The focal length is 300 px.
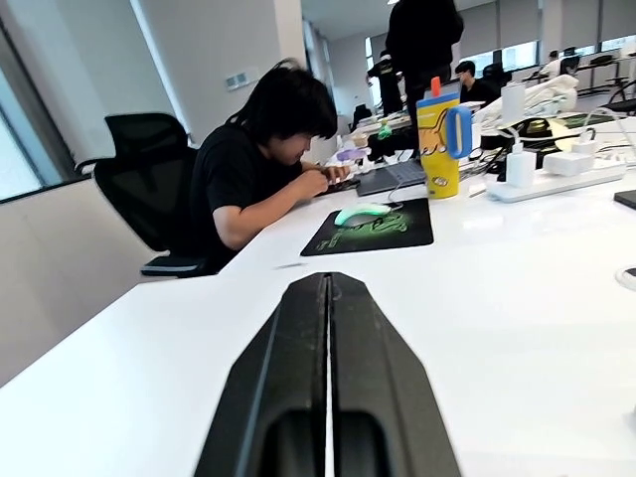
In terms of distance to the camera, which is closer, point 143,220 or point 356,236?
point 356,236

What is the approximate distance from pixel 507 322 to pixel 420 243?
22.3 centimetres

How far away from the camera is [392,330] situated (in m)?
0.07

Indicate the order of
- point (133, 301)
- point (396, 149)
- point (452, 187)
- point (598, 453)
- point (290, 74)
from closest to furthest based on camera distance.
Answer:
1. point (598, 453)
2. point (133, 301)
3. point (452, 187)
4. point (290, 74)
5. point (396, 149)

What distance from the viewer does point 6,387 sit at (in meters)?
0.37

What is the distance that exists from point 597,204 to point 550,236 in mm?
145

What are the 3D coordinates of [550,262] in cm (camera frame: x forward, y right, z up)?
(36.7, 27.4, -0.2)

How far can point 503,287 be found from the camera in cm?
34.4

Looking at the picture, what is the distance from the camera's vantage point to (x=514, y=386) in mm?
232

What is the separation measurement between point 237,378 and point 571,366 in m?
0.28

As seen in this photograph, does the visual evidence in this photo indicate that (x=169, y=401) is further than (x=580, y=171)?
No

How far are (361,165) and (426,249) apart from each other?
0.79 metres

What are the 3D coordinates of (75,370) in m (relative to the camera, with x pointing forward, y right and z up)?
(0.376, -0.312, -0.136)

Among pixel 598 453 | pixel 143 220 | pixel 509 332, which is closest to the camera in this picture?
pixel 598 453

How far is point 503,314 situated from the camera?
0.30m

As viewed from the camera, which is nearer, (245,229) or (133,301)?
(133,301)

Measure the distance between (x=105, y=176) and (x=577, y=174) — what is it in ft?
4.09

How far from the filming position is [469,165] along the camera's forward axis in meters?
0.87

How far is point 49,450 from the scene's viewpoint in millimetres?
269

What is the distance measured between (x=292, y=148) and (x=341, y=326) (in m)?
0.93

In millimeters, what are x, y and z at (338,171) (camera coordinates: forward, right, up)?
(1075, 50, 321)

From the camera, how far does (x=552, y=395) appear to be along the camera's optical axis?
21.9cm

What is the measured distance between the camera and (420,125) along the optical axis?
652 mm
